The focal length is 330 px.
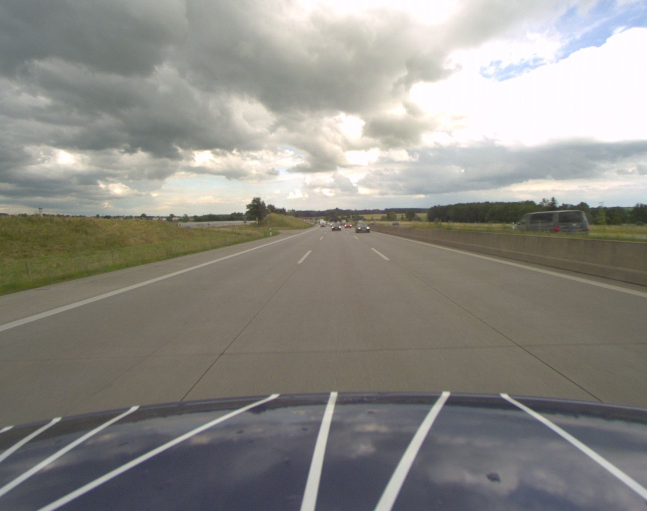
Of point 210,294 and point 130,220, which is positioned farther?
point 130,220

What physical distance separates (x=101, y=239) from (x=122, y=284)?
125 feet

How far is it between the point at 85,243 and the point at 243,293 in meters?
39.1

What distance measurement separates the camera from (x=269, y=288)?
28.7 ft

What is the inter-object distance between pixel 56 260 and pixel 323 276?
28.4 meters

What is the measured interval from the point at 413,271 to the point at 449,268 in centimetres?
136

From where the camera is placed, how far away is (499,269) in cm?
1028

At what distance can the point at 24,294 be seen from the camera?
9118mm

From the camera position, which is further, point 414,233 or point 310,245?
point 414,233

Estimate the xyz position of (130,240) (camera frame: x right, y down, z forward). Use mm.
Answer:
(-26097, -2173, 46049)

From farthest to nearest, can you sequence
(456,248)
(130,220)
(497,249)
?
(130,220)
(456,248)
(497,249)

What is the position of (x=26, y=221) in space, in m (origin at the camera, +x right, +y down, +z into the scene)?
(-32.23, -3.83, 37.08)

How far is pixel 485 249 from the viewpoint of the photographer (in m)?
14.3

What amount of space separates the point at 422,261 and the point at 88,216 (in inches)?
2020

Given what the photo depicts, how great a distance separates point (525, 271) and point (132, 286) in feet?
38.0

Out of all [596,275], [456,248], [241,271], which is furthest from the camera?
[456,248]

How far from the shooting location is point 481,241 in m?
14.7

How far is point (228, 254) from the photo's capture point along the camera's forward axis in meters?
18.7

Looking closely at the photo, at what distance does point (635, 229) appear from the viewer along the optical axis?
507 inches

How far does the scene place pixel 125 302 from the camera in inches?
305

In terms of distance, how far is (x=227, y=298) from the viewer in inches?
303

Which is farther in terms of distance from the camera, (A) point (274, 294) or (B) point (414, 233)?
(B) point (414, 233)

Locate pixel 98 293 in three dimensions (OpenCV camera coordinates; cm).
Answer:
(-582, 97, 898)
